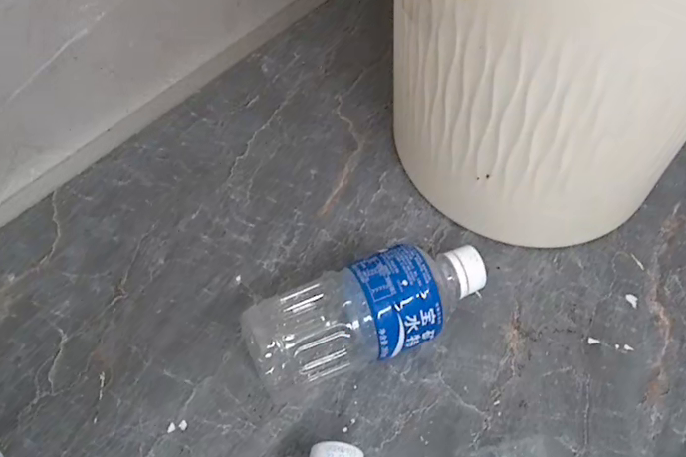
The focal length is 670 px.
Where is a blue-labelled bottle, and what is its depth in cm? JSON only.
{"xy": [365, 312], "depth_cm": 40.8}
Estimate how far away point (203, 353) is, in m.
0.455
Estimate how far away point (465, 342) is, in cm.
46.6
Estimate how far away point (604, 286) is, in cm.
49.4
